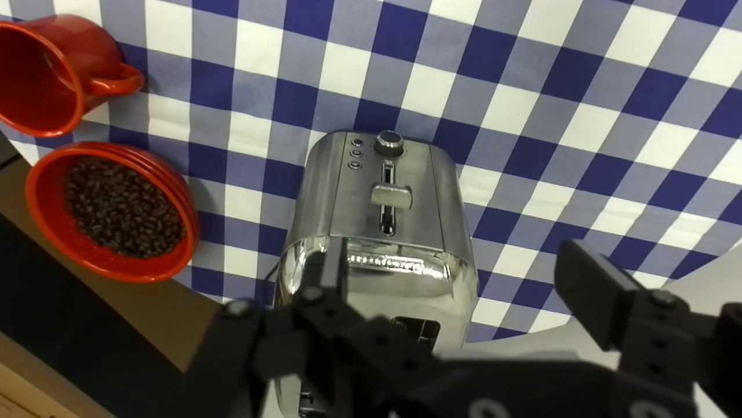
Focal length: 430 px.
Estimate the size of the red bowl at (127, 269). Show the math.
Physical size ≈ 15.8 cm
Edge pixels: (26, 193), (198, 228)
Size in the image = √((198 − 26)² + (228 − 193)²) = 176 px
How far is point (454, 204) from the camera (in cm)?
33.9
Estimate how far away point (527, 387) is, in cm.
8.8
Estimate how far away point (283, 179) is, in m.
0.450
